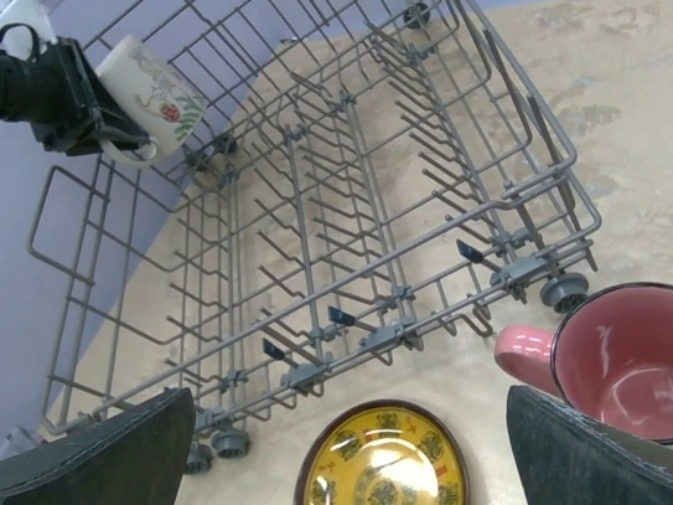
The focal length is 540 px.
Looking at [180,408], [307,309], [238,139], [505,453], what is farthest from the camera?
[238,139]

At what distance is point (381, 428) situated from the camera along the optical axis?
0.44 m

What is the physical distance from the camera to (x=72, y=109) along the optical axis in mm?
525

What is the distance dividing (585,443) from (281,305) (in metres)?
0.51

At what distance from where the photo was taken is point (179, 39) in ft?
2.67

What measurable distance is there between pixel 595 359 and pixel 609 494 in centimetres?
26.5

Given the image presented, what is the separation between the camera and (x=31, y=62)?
1.671 ft

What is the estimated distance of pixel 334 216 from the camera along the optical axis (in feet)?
2.06

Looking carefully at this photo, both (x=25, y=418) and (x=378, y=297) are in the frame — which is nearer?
(x=378, y=297)

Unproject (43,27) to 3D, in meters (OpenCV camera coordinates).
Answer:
(-0.286, -0.219, 0.535)

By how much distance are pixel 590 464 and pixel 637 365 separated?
0.30m

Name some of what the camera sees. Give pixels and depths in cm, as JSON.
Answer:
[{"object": "pink mug", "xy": [646, 366], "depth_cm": 34.8}]

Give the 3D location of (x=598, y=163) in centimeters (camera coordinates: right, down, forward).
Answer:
(23.5, -8.0, 47.5)

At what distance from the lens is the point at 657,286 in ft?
0.90

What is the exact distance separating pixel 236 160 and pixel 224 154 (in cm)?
1.8

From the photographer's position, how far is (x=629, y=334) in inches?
12.27

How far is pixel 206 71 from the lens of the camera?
81.7cm

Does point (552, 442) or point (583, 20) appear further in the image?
point (583, 20)
